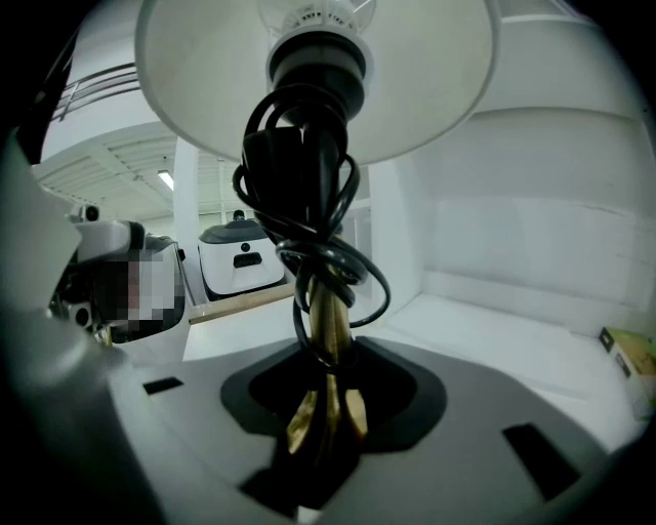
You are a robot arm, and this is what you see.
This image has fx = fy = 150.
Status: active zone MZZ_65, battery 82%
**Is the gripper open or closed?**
I can't tell for sure from this view

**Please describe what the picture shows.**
A lamp with a white shade and a gold-coloured stem, with a black cord wrapped around it, is seen up close in a white room with equipment in the background.

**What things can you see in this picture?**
A lamp with a shade, a black cord, white walls, a small box and robotic equipment

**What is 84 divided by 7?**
12

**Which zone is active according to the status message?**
MZZ_65

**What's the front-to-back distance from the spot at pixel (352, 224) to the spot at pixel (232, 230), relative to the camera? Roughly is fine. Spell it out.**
eighteen centimetres

